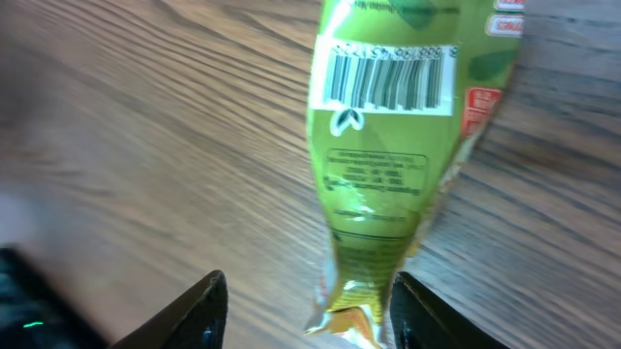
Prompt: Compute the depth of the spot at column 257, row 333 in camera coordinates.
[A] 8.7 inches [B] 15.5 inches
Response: [A]

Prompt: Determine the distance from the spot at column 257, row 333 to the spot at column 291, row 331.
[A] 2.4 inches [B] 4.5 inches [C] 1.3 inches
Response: [C]

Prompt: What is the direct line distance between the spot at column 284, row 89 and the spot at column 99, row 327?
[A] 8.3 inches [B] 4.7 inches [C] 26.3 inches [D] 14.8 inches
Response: [D]

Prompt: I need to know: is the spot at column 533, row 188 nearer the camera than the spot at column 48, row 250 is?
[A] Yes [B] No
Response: [A]

